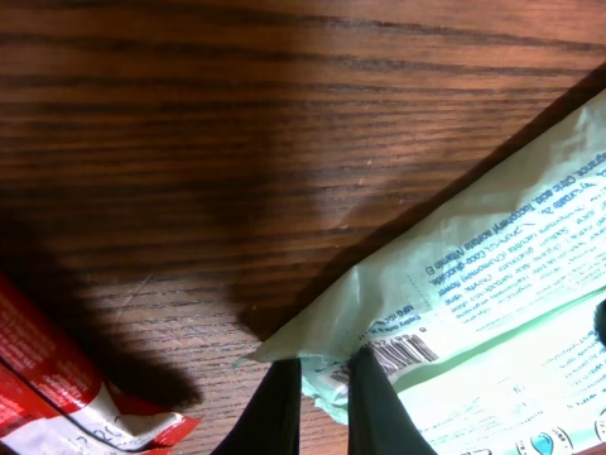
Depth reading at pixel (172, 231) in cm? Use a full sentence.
From the lens, pixel (172, 231) is about 8.4 centimetres away.

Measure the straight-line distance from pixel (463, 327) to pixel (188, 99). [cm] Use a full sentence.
Measured point to point, pixel (463, 327) and pixel (188, 99) are 7.1 centimetres apart.

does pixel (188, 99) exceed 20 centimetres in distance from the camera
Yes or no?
no

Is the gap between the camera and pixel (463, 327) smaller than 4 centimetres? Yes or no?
no

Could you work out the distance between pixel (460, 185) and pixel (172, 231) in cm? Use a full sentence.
The estimated distance from pixel (172, 231) to pixel (460, 185) is 6.2 centimetres.

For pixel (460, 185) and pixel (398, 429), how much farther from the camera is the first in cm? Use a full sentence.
The extra depth of pixel (460, 185) over pixel (398, 429) is 3.2 centimetres.

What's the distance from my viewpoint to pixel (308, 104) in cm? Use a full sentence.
The camera is separated from pixel (308, 104) by 7.6 centimetres.

